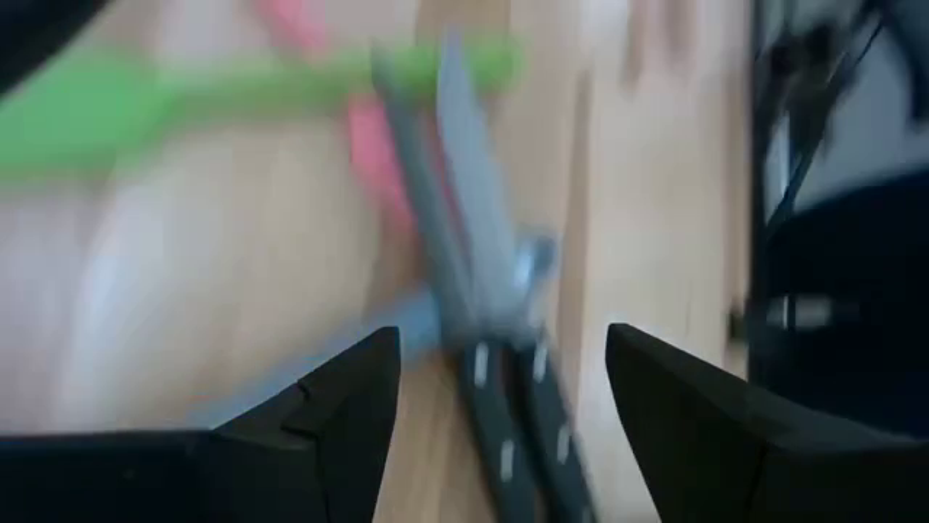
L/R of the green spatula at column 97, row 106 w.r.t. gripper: Left
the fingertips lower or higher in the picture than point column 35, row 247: Lower
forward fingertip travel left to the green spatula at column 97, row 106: 5.8 centimetres
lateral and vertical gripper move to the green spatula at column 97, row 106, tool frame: Left by 12.7 centimetres, up by 5.3 centimetres
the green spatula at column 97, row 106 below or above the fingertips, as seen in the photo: Above
